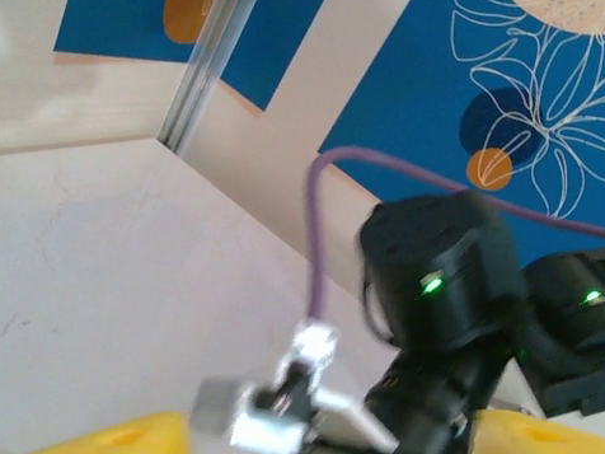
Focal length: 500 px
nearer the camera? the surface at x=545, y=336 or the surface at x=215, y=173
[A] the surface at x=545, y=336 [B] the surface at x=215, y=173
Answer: [A]
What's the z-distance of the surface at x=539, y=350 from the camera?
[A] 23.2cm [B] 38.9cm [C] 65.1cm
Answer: [A]
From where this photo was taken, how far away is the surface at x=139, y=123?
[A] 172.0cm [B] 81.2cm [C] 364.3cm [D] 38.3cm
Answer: [B]
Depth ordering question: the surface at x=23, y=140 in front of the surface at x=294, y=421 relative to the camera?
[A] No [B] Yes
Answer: [A]
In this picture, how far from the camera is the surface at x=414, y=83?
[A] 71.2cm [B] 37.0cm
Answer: [A]
